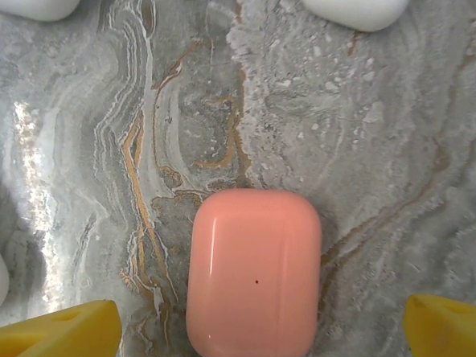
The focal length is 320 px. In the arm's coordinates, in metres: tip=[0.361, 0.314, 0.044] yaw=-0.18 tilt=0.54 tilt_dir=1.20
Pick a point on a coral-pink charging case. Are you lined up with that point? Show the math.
Coral-pink charging case: at (256, 243)
Spot straight below the gripper: (259, 305)
Error right in the picture ≈ -0.001 m
Error up in the picture ≈ 0.020 m
Picture right, in the arm's axes = (cos(yaw), sin(yaw)) = (cos(-0.18), sin(-0.18)) = (0.984, -0.179)
Picture up, in the arm's axes = (-sin(yaw), cos(yaw)) = (0.179, 0.984)
Move = error right * picture right + error up * picture up = -0.001 * (0.984, -0.179) + 0.020 * (0.179, 0.984) = (0.003, 0.020) m
Target = tip + move = (0.361, 0.314) + (0.003, 0.020) = (0.364, 0.334) m
Distance to move = sqrt(0.003^2 + 0.020^2) = 0.02022 m
Lined up (within 0.02 m)? 0.02022 >= 0.02, so no
